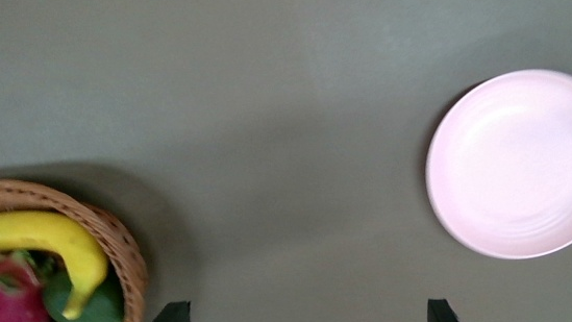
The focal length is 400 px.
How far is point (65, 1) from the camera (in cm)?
42.0
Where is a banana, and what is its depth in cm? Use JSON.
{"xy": [26, 229], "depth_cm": 41.3}
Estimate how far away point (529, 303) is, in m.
0.47
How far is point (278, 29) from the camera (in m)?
0.42
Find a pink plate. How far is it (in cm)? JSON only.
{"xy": [526, 159], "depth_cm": 42.8}
